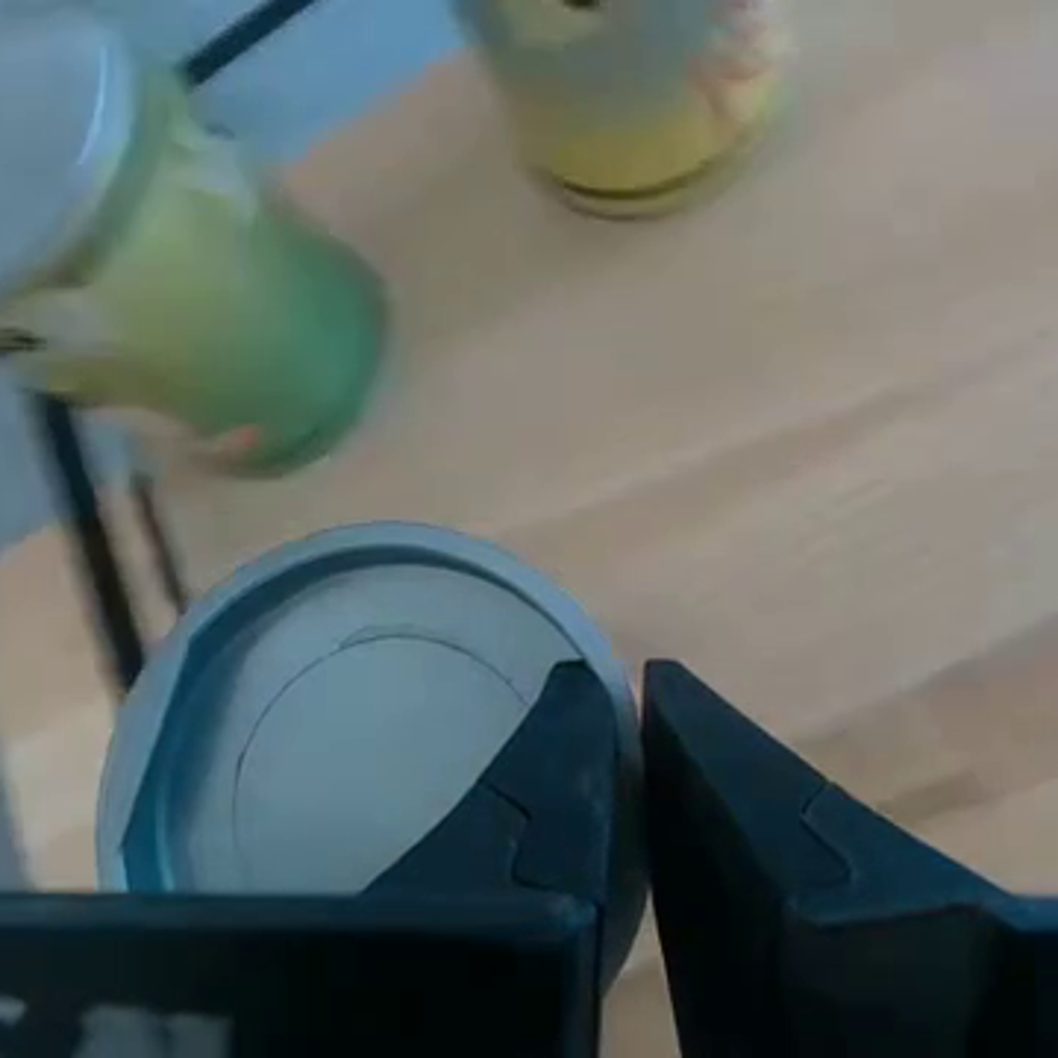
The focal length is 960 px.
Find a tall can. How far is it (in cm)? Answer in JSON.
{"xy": [24, 216], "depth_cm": 15.9}
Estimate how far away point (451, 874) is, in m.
0.061
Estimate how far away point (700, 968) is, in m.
0.074
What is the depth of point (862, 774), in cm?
18.7
